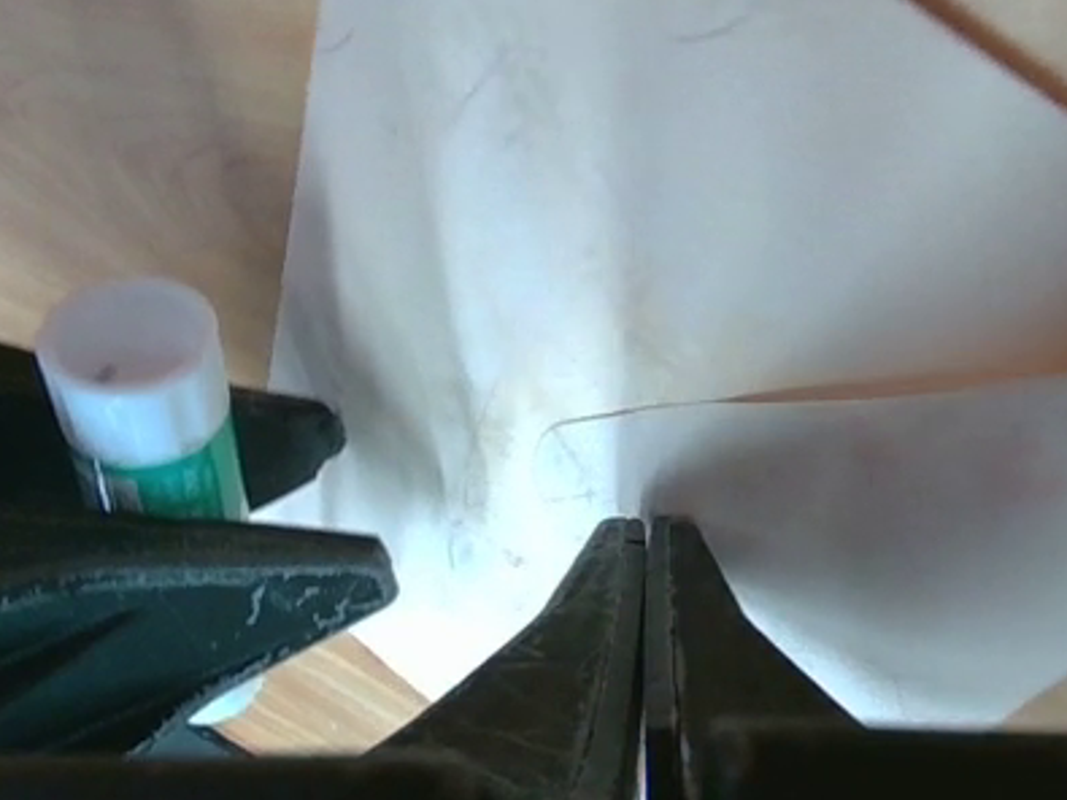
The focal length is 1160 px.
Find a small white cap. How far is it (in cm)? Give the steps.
Position in the image: (128, 341)
Edge pixels: (112, 282), (157, 463)
Size in pixels = sqrt((157 - 112)^2 + (463 - 282)^2) = 187 px
True size ≈ 2.2 cm
Distance = focal length * true size / size in pixels = 1160 * 2.2 / 187 = 13.6 cm
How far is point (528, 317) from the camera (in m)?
0.142
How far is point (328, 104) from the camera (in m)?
0.143
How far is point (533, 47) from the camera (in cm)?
11.9
